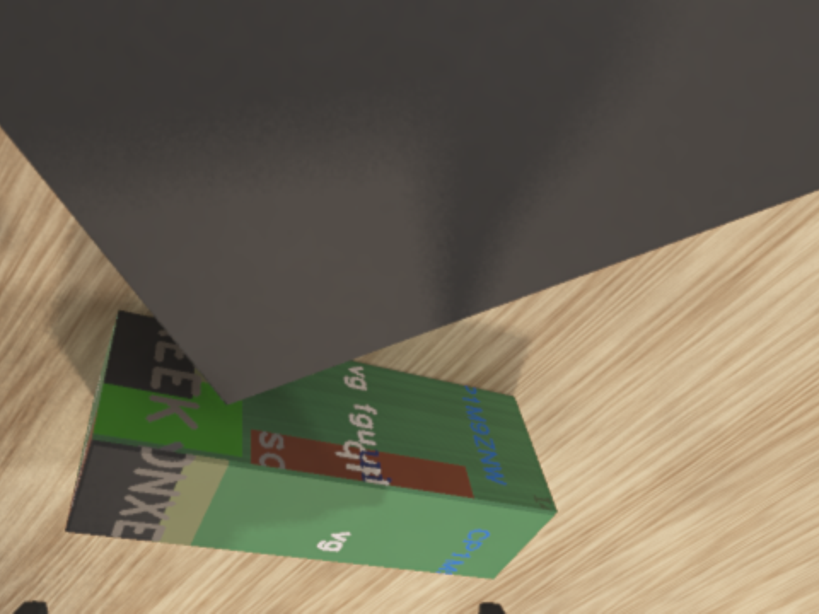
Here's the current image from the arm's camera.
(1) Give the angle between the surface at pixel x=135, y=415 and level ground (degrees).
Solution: 90
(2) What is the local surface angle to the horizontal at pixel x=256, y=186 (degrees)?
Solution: 0
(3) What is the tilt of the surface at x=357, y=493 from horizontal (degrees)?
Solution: 1
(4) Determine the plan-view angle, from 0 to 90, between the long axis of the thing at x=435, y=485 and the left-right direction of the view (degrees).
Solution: 26
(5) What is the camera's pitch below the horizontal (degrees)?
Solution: 48
